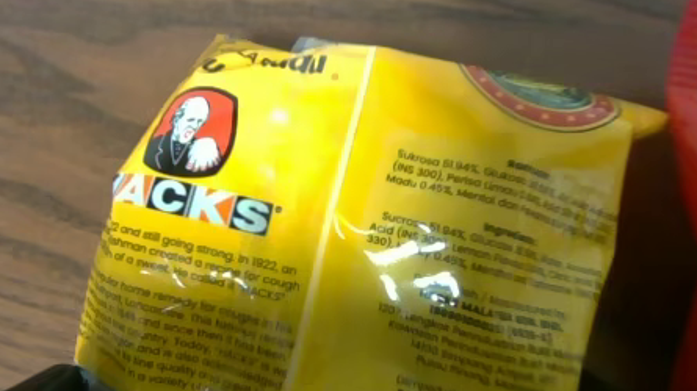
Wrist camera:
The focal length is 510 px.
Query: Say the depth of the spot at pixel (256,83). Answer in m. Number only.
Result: 0.094
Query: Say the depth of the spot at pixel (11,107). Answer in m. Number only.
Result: 0.150
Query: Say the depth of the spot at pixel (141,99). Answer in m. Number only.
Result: 0.147
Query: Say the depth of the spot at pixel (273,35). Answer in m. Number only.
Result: 0.149
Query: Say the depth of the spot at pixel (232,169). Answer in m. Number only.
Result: 0.088
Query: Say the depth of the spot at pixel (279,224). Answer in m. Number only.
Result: 0.085
